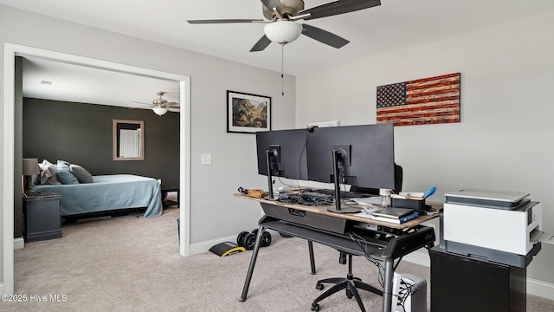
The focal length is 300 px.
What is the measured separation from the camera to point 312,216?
1.96m

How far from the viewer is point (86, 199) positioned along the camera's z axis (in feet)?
15.8

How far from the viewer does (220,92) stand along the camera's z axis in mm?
3758

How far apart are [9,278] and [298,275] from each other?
7.90 feet

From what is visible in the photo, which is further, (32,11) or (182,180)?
(182,180)

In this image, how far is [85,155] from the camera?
6602 millimetres

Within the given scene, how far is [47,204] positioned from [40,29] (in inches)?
100

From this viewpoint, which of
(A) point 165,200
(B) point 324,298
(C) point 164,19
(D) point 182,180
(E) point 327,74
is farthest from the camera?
(A) point 165,200

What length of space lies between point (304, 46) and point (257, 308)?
104 inches

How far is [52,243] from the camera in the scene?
153 inches

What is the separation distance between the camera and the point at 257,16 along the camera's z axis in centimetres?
258

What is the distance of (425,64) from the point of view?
127 inches

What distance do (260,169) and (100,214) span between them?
4.15m

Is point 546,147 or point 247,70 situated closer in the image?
point 546,147

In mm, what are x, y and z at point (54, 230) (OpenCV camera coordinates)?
(-3029, 1010, 4098)

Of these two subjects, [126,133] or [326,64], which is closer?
[326,64]

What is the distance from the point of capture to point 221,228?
149 inches

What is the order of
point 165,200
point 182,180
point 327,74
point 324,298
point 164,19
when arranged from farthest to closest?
point 165,200 > point 327,74 > point 182,180 > point 164,19 > point 324,298

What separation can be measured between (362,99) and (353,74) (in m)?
0.35

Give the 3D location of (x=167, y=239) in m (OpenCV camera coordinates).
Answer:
(-1.47, 1.12, 4.03)

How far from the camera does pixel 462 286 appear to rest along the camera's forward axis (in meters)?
1.74

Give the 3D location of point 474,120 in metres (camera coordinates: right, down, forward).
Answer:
(1.90, -0.34, 2.88)

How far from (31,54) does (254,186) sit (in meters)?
2.70
